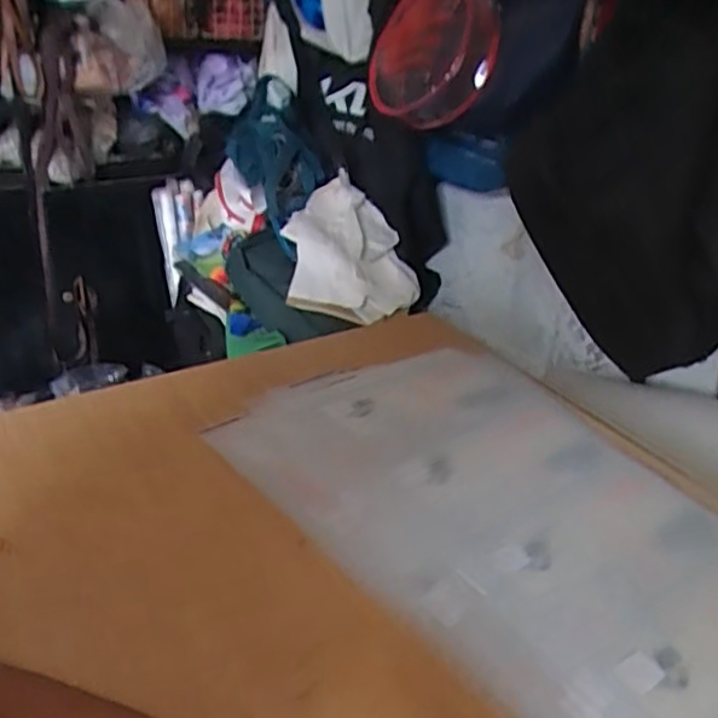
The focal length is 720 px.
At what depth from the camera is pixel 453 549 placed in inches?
20.63

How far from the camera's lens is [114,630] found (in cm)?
48.6

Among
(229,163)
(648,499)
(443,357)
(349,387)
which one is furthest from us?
(229,163)

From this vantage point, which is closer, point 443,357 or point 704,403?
point 443,357

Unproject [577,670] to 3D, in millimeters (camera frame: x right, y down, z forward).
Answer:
(133, 190, 441)

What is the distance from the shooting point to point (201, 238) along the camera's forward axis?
1.666 meters

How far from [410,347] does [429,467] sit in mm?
235

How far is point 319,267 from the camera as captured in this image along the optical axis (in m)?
1.371

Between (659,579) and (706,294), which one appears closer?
(659,579)

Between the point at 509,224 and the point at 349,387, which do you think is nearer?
the point at 349,387

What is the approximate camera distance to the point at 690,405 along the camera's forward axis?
38.43 inches

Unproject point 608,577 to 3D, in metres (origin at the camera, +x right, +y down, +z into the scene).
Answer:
(0.176, 0.153, 0.509)

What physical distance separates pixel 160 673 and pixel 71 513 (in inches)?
6.07

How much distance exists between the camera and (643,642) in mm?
460

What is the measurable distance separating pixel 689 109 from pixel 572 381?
47.0 centimetres

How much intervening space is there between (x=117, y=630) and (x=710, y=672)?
38.0 cm

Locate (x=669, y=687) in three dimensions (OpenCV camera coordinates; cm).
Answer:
(18.6, 19.7, 43.5)

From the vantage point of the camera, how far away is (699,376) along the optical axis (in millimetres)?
960

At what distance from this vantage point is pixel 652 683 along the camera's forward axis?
1.432 feet

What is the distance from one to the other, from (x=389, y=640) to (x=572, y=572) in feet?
0.475

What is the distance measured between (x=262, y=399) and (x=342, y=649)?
0.296 m

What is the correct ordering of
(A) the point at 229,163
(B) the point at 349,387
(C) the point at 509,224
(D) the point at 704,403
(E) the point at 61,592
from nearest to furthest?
(E) the point at 61,592, (B) the point at 349,387, (D) the point at 704,403, (C) the point at 509,224, (A) the point at 229,163

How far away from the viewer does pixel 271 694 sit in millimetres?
424
